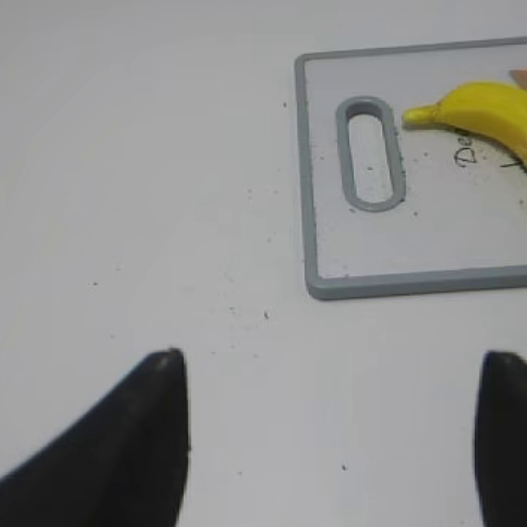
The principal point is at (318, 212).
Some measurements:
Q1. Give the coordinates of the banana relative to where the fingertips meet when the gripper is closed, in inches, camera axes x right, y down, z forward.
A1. (4.7, -3.7, 13.9)

